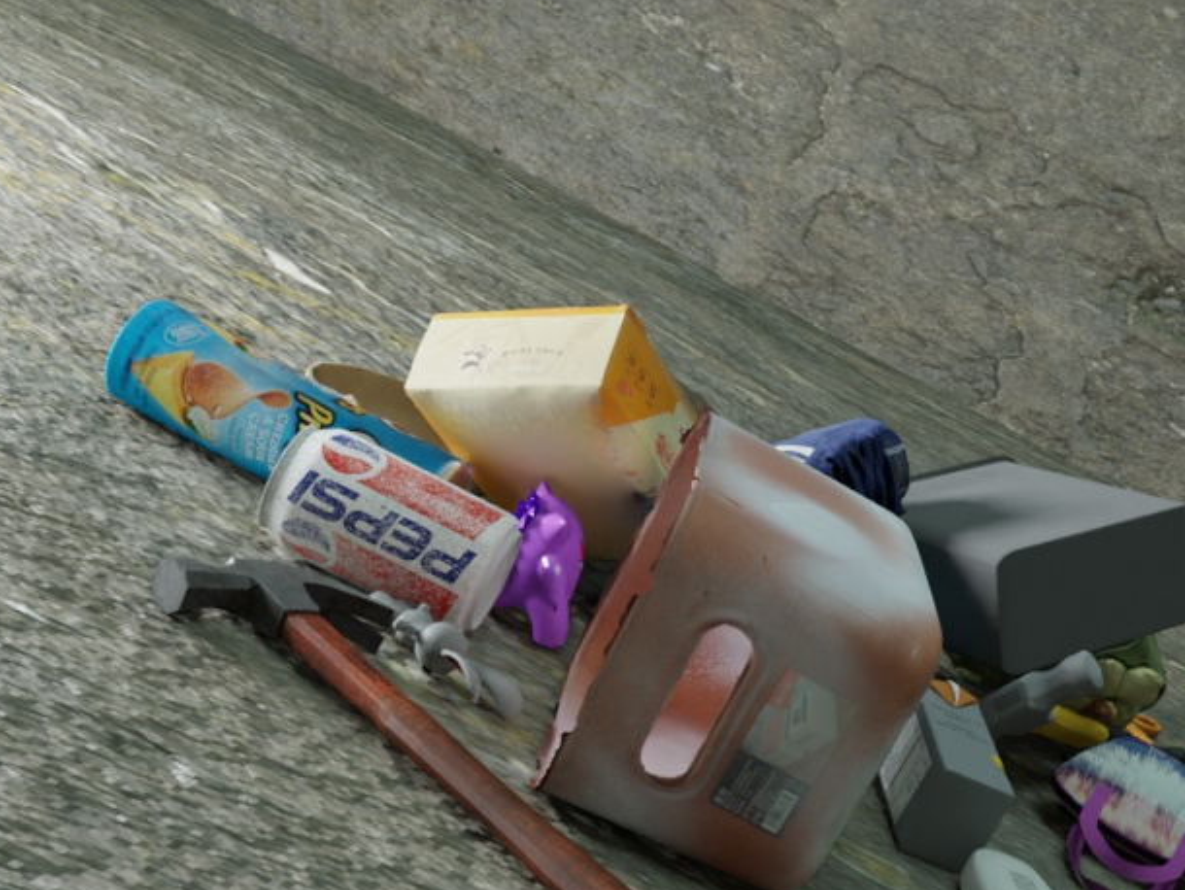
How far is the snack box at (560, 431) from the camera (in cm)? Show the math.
Edges: (418, 410), (695, 411)
Actual size across the view ≈ 17.9 cm
Size in the image = √((695 - 418)² + (411 - 410)²) = 277 px
Focal length ≈ 1780 px
Distance = focal length × actual size / size in the image = 1780 × 17.9 / 277 = 115.0 cm
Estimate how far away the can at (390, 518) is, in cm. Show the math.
Edges: (274, 468), (503, 582)
Actual size across the view ≈ 14.9 cm
Size in the image = √((503 - 274)² + (582 - 468)²) = 256 px
Distance = focal length × actual size / size in the image = 1780 × 14.9 / 256 = 103.6 cm
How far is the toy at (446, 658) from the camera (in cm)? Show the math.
Edges: (391, 625), (522, 697)
Actual size across the view ≈ 8.2 cm
Size in the image = √((522 - 391)² + (697 - 625)²) = 149 px
Distance = focal length × actual size / size in the image = 1780 × 8.2 / 149 = 98.0 cm
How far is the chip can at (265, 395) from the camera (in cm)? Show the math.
Edges: (142, 308), (471, 488)
Actual size across the view ≈ 23.6 cm
Size in the image = √((471 - 142)² + (488 - 308)²) = 375 px
Distance = focal length × actual size / size in the image = 1780 × 23.6 / 375 = 112.0 cm
